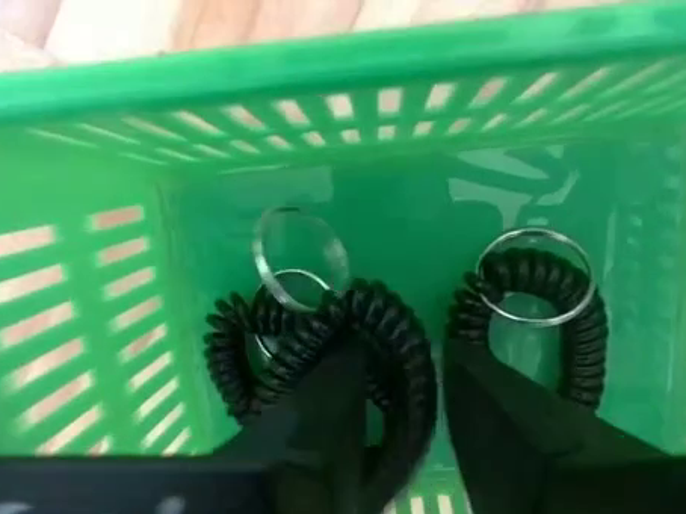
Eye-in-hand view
> The green basket seen at [327, 68]: does the gripper go up or down in its camera picture to point straight at it?
Up
> Which way is the green basket seen at [327, 68] from the gripper, left or right?
Left
